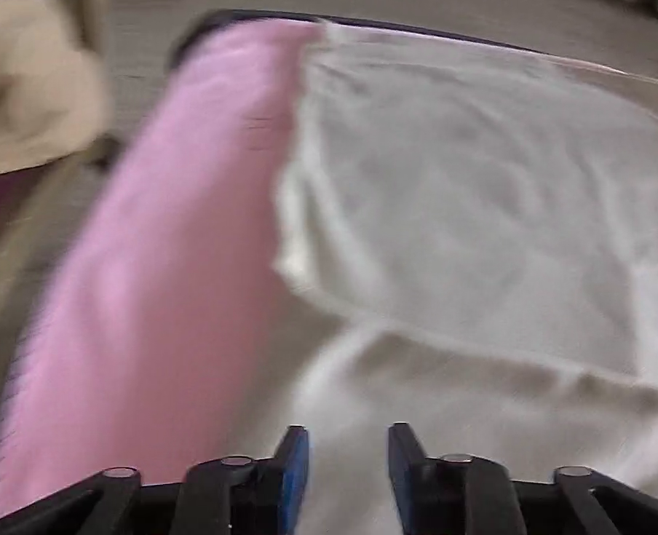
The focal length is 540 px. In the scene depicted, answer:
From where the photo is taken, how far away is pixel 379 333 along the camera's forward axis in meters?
0.223

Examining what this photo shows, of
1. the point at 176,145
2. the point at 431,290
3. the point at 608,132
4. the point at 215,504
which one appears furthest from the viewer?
the point at 608,132

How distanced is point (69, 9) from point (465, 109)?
0.303 meters

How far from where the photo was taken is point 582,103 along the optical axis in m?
0.412

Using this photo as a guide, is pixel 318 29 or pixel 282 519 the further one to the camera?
pixel 318 29

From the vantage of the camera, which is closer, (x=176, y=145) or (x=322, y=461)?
(x=322, y=461)

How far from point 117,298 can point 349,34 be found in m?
0.314

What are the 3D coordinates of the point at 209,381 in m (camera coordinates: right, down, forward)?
(-0.051, 0.047, 0.220)

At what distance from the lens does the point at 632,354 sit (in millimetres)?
238

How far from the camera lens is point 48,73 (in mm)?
257

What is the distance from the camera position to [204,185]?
303mm

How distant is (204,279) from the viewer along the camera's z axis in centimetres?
25.6

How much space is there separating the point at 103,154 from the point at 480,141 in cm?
25.5

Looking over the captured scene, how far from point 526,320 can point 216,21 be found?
395 millimetres

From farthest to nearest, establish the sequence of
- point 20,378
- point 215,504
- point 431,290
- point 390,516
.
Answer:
point 431,290
point 20,378
point 390,516
point 215,504

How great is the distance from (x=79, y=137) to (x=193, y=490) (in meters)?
0.275

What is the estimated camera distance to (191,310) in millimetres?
244

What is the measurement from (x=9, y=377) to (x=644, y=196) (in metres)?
0.400

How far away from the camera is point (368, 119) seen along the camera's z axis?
14.05 inches

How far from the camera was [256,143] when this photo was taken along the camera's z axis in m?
0.333

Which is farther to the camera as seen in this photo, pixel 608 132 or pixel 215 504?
pixel 608 132

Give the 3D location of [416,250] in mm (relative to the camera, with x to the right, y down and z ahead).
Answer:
(45, -9, 275)

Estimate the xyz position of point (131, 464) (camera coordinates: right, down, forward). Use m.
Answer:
(-0.078, 0.076, 0.192)
